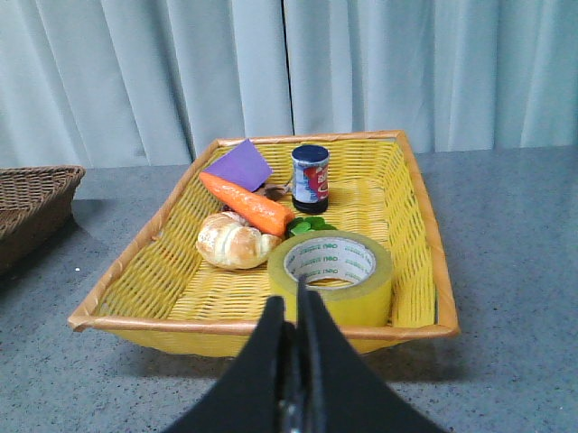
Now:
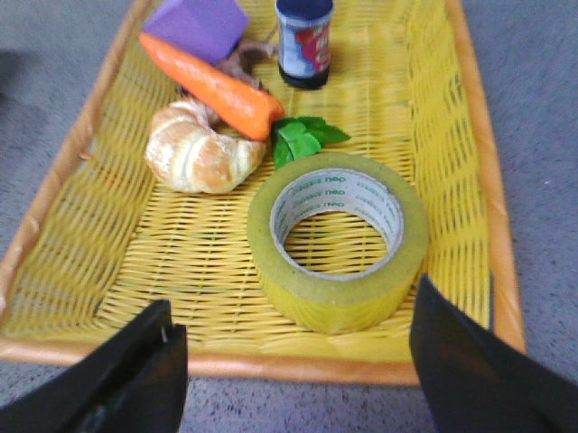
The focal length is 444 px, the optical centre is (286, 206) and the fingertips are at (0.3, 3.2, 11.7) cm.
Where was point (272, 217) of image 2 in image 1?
[285, 260]
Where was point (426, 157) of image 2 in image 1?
[397, 245]
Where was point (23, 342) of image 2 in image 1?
[110, 318]
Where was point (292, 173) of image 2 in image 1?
[300, 239]
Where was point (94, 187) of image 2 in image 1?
[158, 258]
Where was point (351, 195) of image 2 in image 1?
[342, 260]
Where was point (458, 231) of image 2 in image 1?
[416, 274]
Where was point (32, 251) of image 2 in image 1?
[116, 280]
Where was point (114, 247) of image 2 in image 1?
[167, 298]
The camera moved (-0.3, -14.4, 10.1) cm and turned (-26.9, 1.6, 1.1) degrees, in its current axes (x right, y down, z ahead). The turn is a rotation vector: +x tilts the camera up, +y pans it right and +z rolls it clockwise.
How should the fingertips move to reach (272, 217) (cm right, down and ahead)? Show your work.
In image 1: (285, 260)
Lens distortion: small
Corrected for the turn = (285, 260) rotated by (26.9, -1.6, -1.1) degrees = (271, 45)
Parallax in y = 45 - 217 = -172 px
Pixels from centre = 45 - 206 = -161 px
Depth = (focal length * move down - pixels from centre * move ahead) / parallax = (444 * (-14.4) - (-161) * 10.1) / (-172) = (-6393.6 - (-1626.1)) / (-172) = -4767.5 / (-172) = 27.7 cm
Right of the camera = (x - centre x) * depth / focal length = (272 - 286) * 27.7 / 444 = -0.9 cm
Down from the camera = (y - centre y) * depth / focal length = (217 - 206) * 27.7 / 444 = 0.7 cm
From the fingertips = (right, down, depth) - fingertips = (-0.9, 0.7, 27.7) - (0.3, 3.2, 11.7) = (-1.2, -2.5, 16.0) cm
Between the fingers? no
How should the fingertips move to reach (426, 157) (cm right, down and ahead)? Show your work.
In image 1: (397, 245)
Lens distortion: small
Corrected for the turn = (397, 245) rotated by (26.9, -1.6, -1.1) degrees = (390, 26)
Parallax in y = 26 - 157 = -131 px
Pixels from centre = 26 - 206 = -180 px
Depth = (focal length * move down - pixels from centre * move ahead) / parallax = (444 * (-14.4) - (-180) * 10.1) / (-131) = (-6393.6 - (-1818)) / (-131) = -4575.6 / (-131) = 34.9 cm
Right of the camera = (x - centre x) * depth / focal length = (426 - 286) * 34.9 / 444 = 11.0 cm
Down from the camera = (y - centre y) * depth / focal length = (157 - 206) * 34.9 / 444 = -3.9 cm
From the fingertips = (right, down, depth) - fingertips = (11.0, -3.9, 34.9) - (0.3, 3.2, 11.7) = (10.7, -7.1, 23.2) cm
Between the fingers? no
